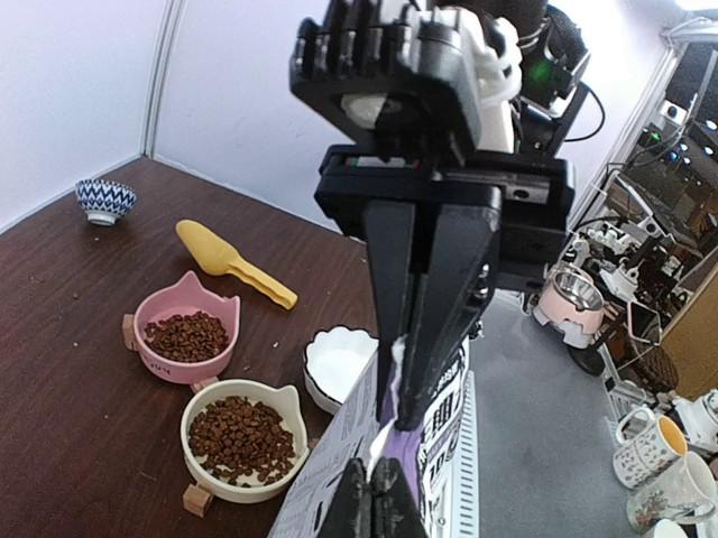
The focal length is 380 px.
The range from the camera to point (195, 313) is 45.5 centimetres.
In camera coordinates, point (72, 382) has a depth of 32.9 centimetres.
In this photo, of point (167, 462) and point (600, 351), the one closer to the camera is point (167, 462).
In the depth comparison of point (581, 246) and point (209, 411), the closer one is point (209, 411).
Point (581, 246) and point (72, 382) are 140.0 centimetres apart.
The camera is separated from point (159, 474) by 30.5 centimetres.
